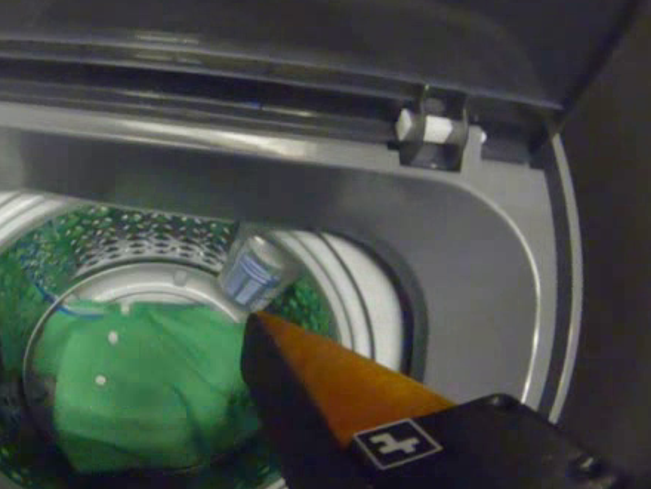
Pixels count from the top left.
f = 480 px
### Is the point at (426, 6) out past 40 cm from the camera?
No

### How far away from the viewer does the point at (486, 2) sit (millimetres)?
166 mm

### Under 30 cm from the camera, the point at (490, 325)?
Yes

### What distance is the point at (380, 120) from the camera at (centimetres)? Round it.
21 cm

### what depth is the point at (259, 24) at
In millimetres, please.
166 mm

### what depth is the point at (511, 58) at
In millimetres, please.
190 mm

